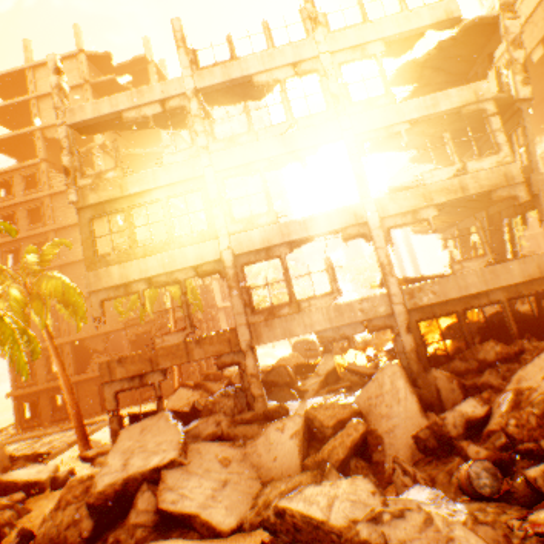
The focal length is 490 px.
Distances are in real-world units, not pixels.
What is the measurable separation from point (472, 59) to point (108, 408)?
62.7 ft

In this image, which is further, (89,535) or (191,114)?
(191,114)

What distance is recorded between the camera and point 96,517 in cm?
1351

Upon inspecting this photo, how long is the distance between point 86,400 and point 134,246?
27908 millimetres

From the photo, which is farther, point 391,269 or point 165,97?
point 165,97

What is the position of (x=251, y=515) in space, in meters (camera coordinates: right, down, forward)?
(-0.47, 5.25, 12.12)

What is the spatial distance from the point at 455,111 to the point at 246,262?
8.90 meters

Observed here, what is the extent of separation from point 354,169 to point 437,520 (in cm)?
1189

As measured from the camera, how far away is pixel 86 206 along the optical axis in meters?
17.4

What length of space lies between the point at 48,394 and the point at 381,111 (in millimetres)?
36228

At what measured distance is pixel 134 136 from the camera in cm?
4863

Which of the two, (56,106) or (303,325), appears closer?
(303,325)

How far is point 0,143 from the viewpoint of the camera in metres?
43.3

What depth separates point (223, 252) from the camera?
16644 mm

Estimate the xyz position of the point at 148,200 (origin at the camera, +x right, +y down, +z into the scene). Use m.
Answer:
(-4.39, -2.64, 17.21)

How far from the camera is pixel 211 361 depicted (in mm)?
44791

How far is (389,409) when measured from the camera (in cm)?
1396

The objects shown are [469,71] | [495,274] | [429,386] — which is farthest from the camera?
[469,71]

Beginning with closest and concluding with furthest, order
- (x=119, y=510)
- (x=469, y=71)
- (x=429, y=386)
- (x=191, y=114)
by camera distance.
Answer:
(x=119, y=510)
(x=429, y=386)
(x=191, y=114)
(x=469, y=71)

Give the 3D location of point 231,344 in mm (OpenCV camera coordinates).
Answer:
(-1329, 2192, 16602)

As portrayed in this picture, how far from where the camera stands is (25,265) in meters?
26.3

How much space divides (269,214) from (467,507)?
10.5 meters

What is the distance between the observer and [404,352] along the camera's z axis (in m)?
16.1
